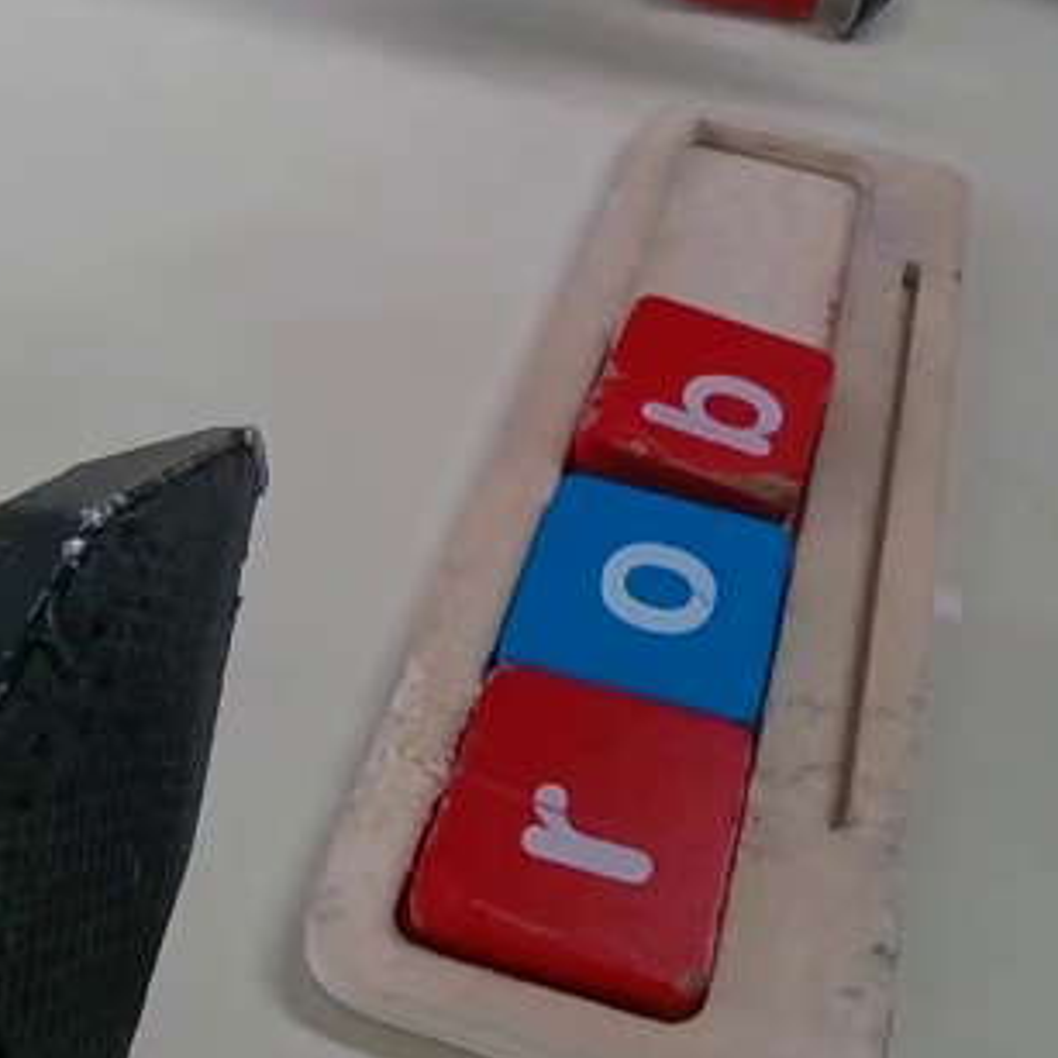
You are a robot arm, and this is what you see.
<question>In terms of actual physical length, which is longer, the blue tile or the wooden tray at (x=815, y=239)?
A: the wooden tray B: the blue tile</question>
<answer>A</answer>
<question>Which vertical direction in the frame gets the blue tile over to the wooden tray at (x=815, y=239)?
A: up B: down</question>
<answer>A</answer>
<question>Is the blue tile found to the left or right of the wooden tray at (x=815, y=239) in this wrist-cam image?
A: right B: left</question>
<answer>B</answer>
